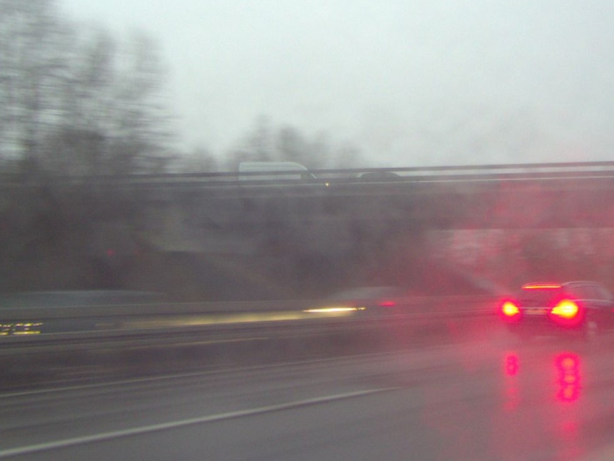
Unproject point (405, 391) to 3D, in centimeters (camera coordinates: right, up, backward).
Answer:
(126, -199, -852)

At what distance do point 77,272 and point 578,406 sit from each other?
82.2 feet

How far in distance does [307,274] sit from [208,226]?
703 centimetres

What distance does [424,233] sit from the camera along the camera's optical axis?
58.5 m

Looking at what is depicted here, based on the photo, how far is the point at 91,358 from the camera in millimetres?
11500

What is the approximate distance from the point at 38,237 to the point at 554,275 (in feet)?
75.7

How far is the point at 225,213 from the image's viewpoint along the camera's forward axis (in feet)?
133

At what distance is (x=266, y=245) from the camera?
4501 centimetres

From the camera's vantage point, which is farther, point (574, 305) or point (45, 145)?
point (45, 145)

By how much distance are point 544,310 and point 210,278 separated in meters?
24.1

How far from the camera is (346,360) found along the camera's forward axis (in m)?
11.5

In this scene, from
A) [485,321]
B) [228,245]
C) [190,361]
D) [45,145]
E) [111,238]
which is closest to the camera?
[190,361]

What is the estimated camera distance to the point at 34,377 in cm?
997

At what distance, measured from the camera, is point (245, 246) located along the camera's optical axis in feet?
143

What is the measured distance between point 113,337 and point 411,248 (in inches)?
1880

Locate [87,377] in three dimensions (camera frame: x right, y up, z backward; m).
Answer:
(-3.55, -2.27, -10.39)

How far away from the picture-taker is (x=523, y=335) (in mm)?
15179

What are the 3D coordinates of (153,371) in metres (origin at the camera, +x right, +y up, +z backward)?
(-2.68, -2.36, -11.31)

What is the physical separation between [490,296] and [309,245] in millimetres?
32675

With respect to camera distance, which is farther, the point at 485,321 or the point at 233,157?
the point at 233,157

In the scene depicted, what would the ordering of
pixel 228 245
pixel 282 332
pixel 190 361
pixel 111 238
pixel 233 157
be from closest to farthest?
pixel 190 361, pixel 282 332, pixel 111 238, pixel 228 245, pixel 233 157

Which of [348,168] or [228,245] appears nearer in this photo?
[348,168]

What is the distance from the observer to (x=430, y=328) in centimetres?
1821
